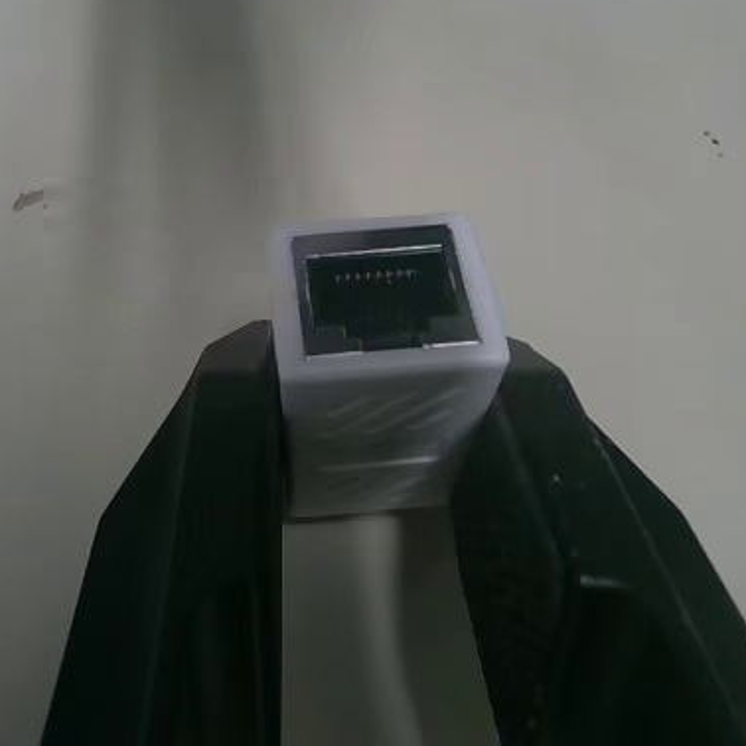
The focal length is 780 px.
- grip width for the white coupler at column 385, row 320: 2 cm
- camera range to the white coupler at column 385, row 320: 7 cm
